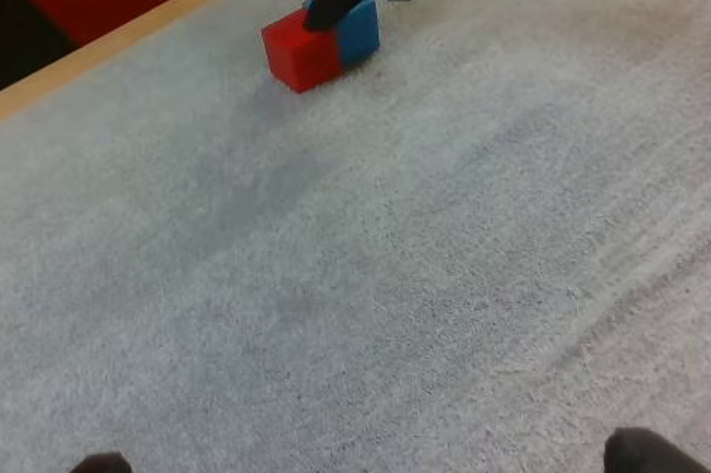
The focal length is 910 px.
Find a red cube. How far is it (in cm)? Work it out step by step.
Location: (304, 57)
Endpoints: (287, 16), (316, 84)
Apparent span = sqrt((316 - 287)**2 + (84 - 16)**2) = 74 px
Actual span ~ 5.3 cm
Depth = focal length * actual span / apparent span = 910 * 5.3 / 74 = 65.2 cm
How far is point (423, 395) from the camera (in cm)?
46.9
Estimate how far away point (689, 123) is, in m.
0.586
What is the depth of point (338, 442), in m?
0.456
